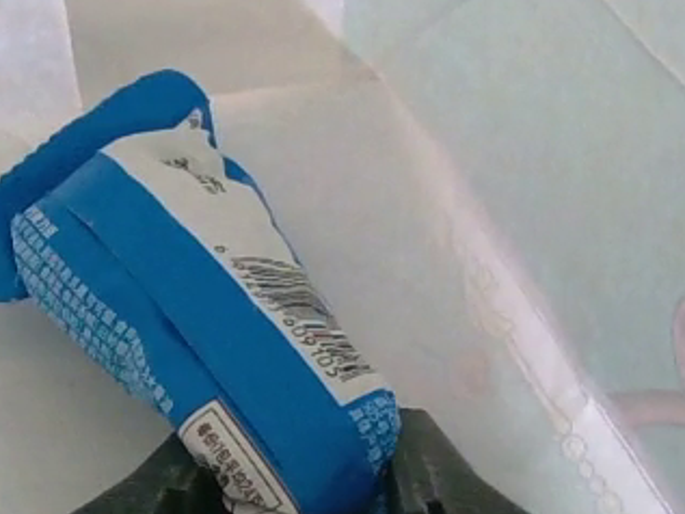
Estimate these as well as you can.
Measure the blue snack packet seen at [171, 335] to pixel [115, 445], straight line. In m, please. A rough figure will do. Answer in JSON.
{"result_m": 0.04}

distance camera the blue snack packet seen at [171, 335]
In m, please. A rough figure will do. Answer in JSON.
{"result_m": 0.12}

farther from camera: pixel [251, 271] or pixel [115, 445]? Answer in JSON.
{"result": "pixel [115, 445]"}

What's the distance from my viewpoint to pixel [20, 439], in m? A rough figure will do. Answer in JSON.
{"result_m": 0.15}

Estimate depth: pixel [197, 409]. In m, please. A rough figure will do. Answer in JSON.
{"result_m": 0.11}

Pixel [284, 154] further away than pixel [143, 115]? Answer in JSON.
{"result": true}

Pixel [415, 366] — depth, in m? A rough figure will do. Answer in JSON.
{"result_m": 0.16}

